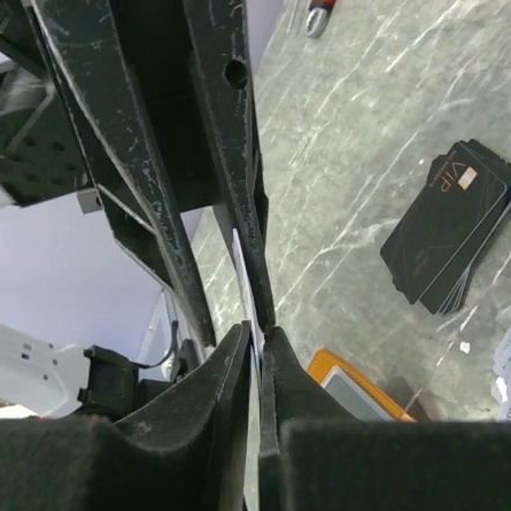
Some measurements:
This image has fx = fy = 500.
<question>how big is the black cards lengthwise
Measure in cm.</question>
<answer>9.6 cm</answer>
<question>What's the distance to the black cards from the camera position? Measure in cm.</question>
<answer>27.4 cm</answer>
